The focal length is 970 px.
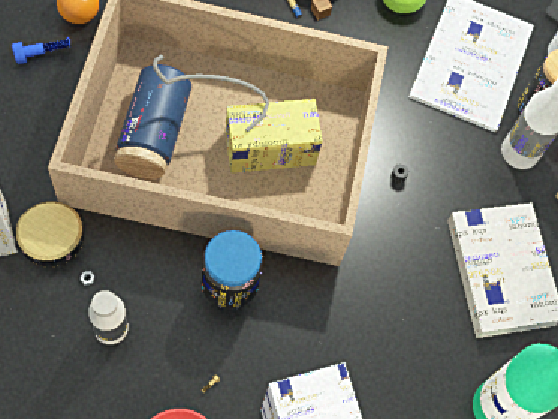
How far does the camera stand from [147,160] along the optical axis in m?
1.34

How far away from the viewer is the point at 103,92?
4.710 ft

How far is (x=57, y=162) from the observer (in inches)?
50.19

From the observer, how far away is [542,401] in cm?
112.7

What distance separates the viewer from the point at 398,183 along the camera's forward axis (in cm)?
143.6

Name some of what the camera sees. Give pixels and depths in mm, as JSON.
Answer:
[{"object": "bottle", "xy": [108, 317], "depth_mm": 1227}]

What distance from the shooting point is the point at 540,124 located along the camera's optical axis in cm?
133.9

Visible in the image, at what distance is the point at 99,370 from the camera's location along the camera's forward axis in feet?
4.26

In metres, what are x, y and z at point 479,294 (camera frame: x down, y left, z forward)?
(0.118, -0.280, 1.346)

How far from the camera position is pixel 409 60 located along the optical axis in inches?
59.90
